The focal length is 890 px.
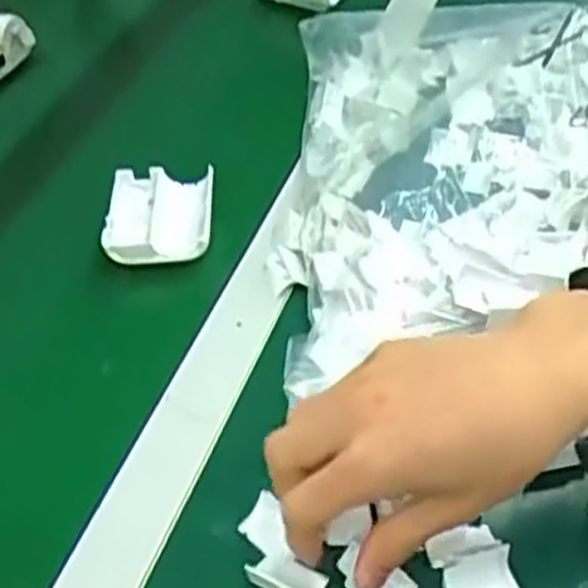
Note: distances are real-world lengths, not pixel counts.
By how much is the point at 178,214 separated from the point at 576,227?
0.25 meters

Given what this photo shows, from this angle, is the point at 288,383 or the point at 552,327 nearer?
the point at 552,327

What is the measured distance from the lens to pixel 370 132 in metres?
0.65

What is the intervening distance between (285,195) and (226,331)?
119 mm

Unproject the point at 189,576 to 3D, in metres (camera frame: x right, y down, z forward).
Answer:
(-0.049, 0.132, 0.412)

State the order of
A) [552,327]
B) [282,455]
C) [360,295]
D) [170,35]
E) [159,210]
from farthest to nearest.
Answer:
[170,35] > [159,210] > [360,295] > [282,455] > [552,327]

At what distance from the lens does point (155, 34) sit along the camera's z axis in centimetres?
98.4

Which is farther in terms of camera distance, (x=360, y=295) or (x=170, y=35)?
(x=170, y=35)

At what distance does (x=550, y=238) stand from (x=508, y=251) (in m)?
0.07

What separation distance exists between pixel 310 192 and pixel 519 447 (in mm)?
300

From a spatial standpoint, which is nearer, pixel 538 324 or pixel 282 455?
pixel 538 324

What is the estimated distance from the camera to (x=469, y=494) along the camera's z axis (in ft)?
1.20

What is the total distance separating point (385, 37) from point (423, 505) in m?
0.43

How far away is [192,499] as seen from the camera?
0.44m

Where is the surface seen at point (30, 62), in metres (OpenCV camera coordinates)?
(-0.233, -0.205, 0.794)

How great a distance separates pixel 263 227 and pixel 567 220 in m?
0.19

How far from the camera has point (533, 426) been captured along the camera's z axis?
349mm

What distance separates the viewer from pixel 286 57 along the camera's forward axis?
0.88 metres

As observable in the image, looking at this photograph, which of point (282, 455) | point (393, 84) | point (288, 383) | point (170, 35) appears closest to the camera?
point (282, 455)

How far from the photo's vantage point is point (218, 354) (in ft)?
1.70

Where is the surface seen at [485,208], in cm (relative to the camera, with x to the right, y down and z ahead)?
(12.3, -5.5, 57.8)

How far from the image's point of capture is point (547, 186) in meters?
0.57

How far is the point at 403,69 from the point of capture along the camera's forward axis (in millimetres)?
690
